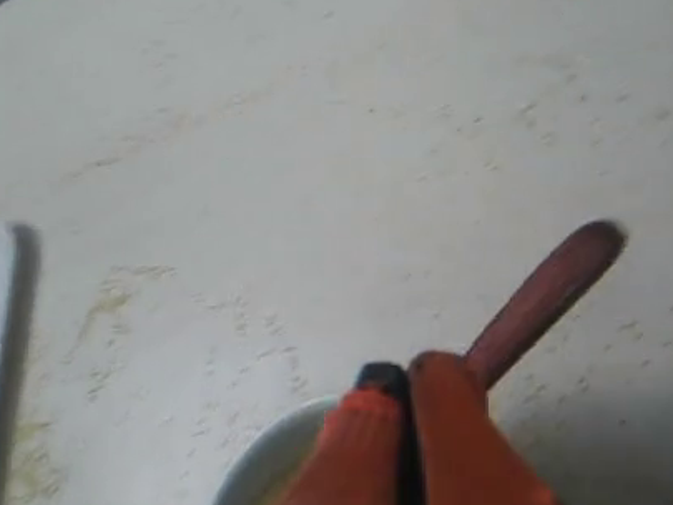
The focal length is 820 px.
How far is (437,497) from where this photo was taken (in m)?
0.084

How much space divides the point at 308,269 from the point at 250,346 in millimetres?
43

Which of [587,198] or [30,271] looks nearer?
[587,198]

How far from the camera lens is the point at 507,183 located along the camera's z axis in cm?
30.4

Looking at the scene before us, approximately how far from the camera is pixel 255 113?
406 millimetres

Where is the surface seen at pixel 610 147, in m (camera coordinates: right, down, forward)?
(0.097, -0.037, 0.282)

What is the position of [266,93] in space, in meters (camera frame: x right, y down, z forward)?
(-0.034, -0.079, 0.405)

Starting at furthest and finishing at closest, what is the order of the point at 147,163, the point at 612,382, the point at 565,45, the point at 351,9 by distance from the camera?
1. the point at 147,163
2. the point at 351,9
3. the point at 565,45
4. the point at 612,382

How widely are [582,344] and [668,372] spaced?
0.097ft

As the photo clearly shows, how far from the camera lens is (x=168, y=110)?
0.451 metres

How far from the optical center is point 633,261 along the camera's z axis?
0.871 feet

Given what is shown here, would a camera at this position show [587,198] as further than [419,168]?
No

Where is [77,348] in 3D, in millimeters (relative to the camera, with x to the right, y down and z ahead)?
(-132, 48, 439)

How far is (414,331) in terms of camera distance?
0.312 metres

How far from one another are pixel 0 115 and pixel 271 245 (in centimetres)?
28.6

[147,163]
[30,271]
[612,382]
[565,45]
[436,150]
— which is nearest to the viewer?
[612,382]

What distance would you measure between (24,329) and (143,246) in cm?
9.6

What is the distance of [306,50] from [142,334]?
0.524 ft

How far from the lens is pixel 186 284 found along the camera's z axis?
40.1 cm

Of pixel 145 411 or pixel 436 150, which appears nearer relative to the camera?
pixel 436 150

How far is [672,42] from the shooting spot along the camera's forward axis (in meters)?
0.278

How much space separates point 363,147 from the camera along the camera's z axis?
355 mm

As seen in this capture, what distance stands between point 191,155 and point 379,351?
16.7 cm
